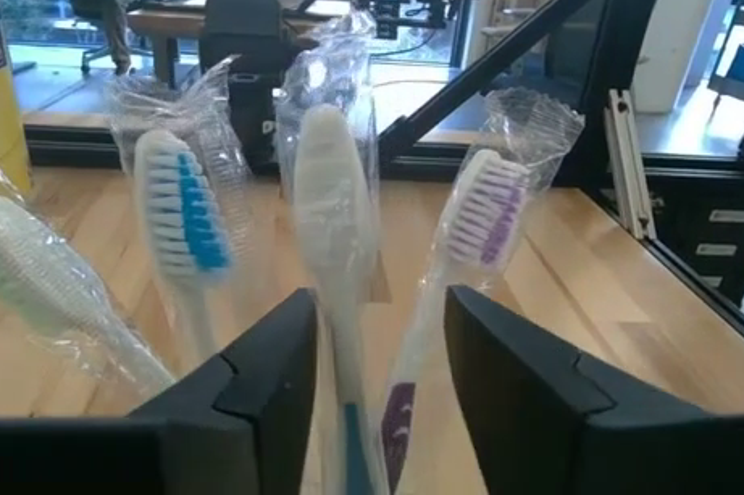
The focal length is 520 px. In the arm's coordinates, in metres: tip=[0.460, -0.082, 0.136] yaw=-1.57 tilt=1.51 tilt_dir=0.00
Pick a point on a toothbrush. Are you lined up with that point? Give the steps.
Toothbrush: at (476, 229)
Spot straight below the gripper: below the picture
Error right in the picture ≈ 0.025 m
Error up in the picture ≈ 0.028 m
Picture right, in the arm's axes = (cos(yaw), sin(yaw)) = (cos(-1.57), sin(-1.57)) = (0.001, -1.000)
Picture up, in the arm's axes = (-sin(yaw), cos(yaw)) = (1.000, 0.001)
Move = error right × picture right + error up × picture up = 0.025 × (0.001, -1.000) + 0.028 × (1.000, 0.001) = (0.028, -0.025) m
Target = tip + move = (0.460, -0.082) + (0.028, -0.025) = (0.488, -0.107) m
Distance to move = √(0.028² + (-0.025)²) = 0.038 m
Lined up (within 0.02 m)? 0.038 ≥ 0.02, so no
